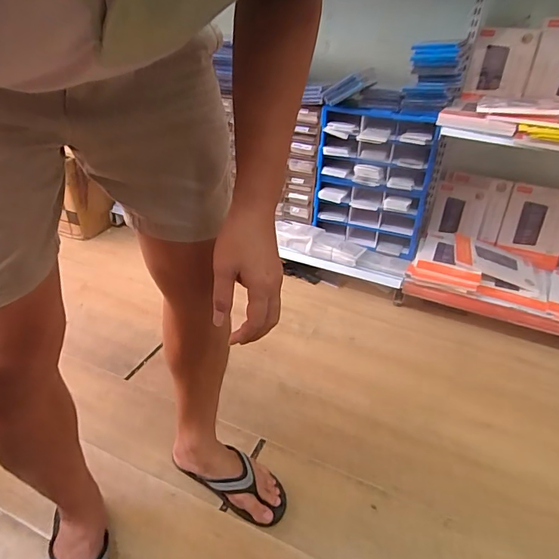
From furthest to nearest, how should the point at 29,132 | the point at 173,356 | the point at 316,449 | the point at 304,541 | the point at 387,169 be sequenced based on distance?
the point at 387,169 → the point at 316,449 → the point at 304,541 → the point at 173,356 → the point at 29,132

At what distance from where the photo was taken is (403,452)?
1011 millimetres

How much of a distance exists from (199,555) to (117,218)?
4.399 feet

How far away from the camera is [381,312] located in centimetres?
149.3

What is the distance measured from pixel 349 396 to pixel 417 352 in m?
0.305

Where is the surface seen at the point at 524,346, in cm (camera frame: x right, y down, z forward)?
(73.0, 19.9, 131.1)

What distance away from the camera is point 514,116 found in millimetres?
1126

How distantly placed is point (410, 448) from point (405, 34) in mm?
1171

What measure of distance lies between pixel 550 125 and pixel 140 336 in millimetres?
1219

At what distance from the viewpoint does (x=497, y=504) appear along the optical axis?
913mm

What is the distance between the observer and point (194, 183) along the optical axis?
589 mm

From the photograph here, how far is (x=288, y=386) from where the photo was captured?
117.7cm

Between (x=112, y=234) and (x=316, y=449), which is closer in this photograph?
(x=316, y=449)

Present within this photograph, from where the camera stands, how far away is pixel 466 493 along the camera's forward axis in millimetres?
929

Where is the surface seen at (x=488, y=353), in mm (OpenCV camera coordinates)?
(621, 219, 1308)

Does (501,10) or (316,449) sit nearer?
(316,449)

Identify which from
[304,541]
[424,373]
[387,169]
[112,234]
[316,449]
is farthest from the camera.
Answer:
[112,234]

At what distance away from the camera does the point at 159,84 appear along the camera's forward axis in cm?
52.4

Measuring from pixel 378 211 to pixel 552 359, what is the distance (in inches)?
26.58

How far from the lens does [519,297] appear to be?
1386 mm

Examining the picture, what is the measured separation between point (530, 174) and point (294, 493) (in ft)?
4.154

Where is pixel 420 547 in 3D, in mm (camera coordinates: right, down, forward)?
(272, 516, 848)
